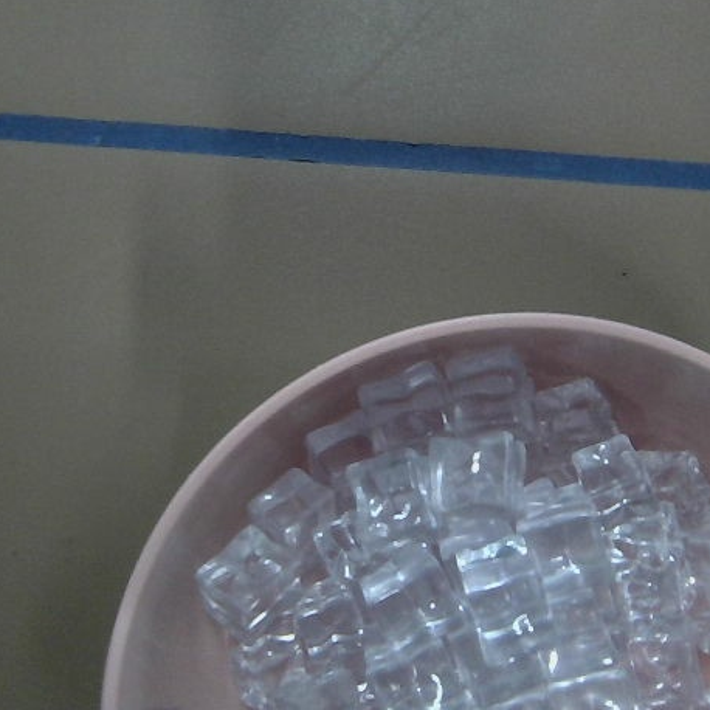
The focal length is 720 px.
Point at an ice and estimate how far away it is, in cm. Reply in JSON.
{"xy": [405, 406], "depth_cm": 21.0}
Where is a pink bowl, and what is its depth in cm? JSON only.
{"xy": [676, 396], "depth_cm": 19.4}
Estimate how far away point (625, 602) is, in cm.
21.4
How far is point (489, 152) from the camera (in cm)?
26.9
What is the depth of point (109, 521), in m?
0.274
